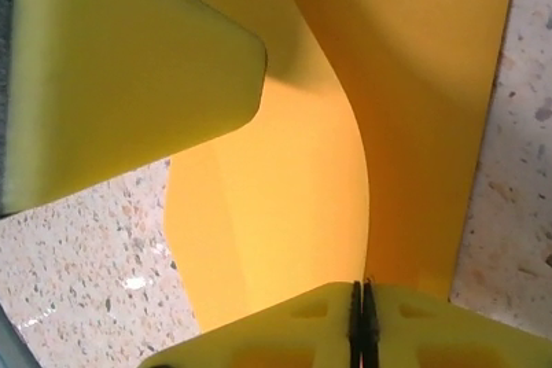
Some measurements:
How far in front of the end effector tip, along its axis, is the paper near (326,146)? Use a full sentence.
Along where the gripper points, the separation between its tips and the paper near (326,146) is 0.036 m.
